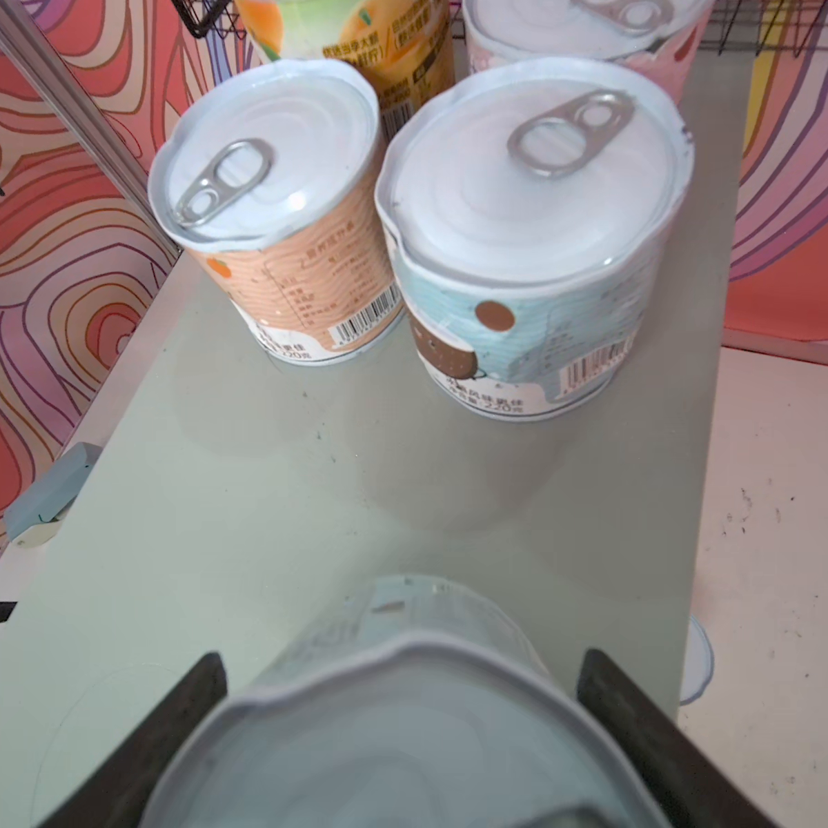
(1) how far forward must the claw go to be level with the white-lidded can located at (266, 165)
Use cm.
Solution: About 9.4 cm.
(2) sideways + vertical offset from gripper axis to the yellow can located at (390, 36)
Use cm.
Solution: Right 0.2 cm, up 12.2 cm.
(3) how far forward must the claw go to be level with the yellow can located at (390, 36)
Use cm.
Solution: About 12.6 cm.
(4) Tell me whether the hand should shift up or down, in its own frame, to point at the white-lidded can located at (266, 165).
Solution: Up.
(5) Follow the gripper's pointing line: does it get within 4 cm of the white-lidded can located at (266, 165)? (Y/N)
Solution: N.
